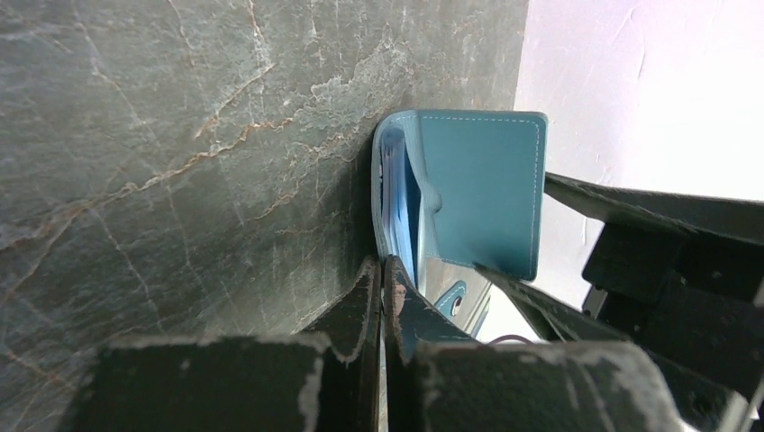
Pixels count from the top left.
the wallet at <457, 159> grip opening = 8.2 centimeters
